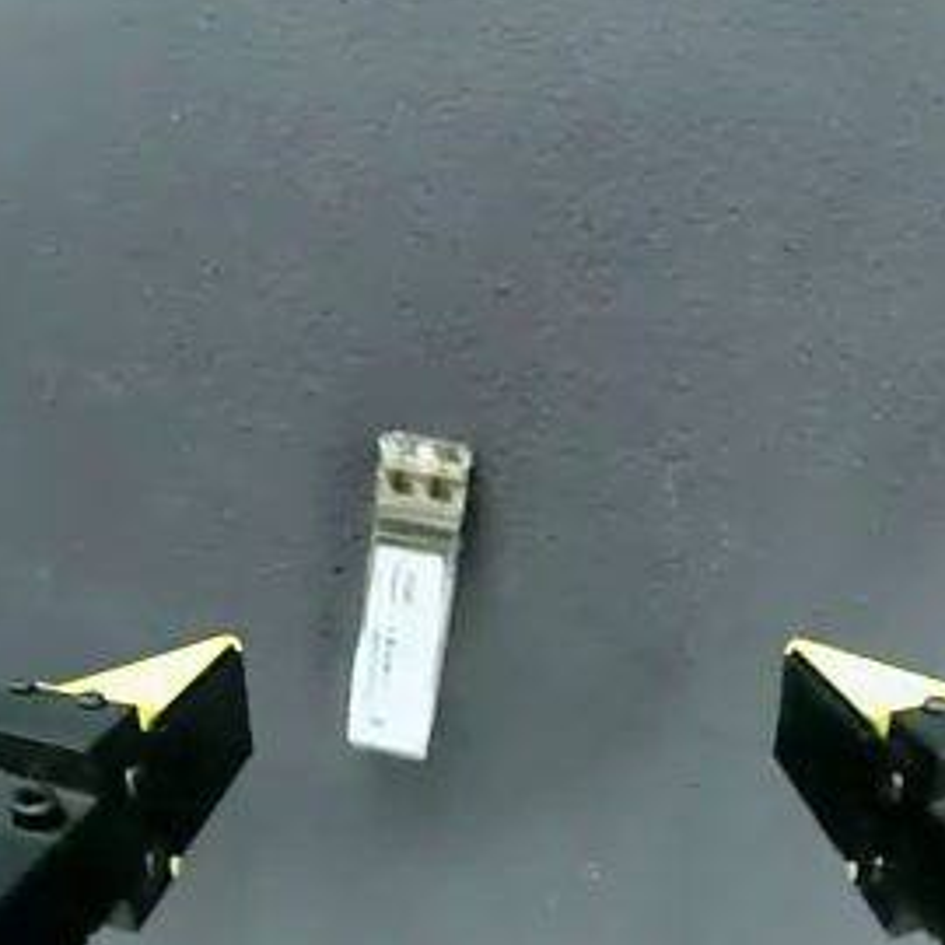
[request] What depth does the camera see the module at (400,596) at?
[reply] 11.5 cm
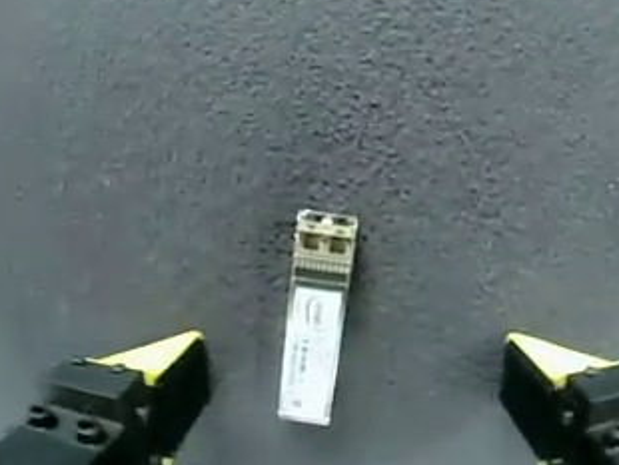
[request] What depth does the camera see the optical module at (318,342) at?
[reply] 9.4 cm
